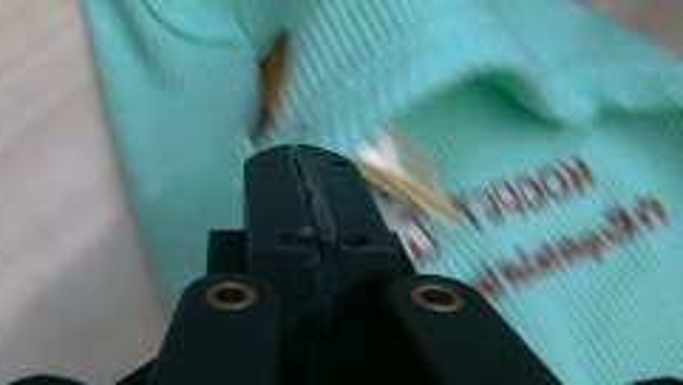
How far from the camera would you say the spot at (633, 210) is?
0.181 m

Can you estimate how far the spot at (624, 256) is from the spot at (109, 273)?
0.132 m

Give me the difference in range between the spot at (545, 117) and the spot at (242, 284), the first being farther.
0.107 m

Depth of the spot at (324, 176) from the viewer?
0.090 m

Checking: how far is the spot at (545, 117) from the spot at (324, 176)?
0.107 m

